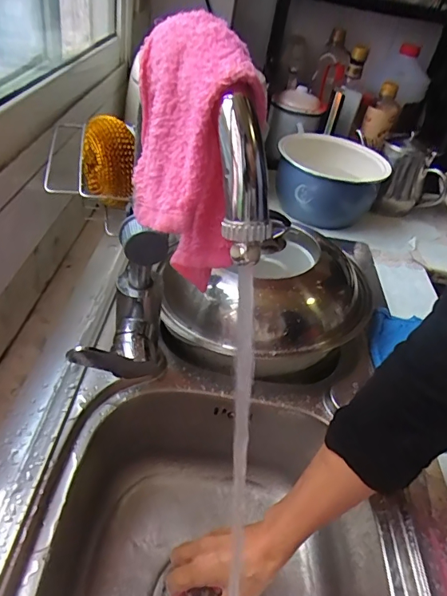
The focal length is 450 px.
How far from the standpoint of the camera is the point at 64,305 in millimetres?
572

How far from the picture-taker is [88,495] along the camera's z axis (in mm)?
534

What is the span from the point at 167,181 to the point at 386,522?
0.386 m

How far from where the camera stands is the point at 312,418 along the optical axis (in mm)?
529

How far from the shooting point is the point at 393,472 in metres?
0.389

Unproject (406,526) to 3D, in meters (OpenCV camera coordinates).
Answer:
(0.173, 0.216, 0.425)

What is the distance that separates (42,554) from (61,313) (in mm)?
277

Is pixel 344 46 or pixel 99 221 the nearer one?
pixel 99 221

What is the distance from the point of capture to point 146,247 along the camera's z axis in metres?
0.388

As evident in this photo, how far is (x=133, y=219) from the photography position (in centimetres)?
38.5

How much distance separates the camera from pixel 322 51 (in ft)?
3.624

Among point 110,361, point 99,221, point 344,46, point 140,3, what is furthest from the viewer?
point 344,46

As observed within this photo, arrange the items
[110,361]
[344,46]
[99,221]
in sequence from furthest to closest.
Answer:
[344,46] → [99,221] → [110,361]

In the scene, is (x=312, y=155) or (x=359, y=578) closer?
(x=359, y=578)

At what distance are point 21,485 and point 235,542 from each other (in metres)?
0.214

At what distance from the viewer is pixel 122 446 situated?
54.5cm

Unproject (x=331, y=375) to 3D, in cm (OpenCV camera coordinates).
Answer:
(14.0, 10.0, 58.1)

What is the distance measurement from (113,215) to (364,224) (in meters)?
0.578

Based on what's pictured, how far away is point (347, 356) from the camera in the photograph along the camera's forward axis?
1.967 ft

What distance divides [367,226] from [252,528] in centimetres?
61.5

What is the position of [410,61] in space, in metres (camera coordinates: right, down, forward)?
(0.440, -0.555, 1.051)

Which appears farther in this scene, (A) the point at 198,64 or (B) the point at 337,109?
(B) the point at 337,109

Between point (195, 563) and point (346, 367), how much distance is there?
0.956ft
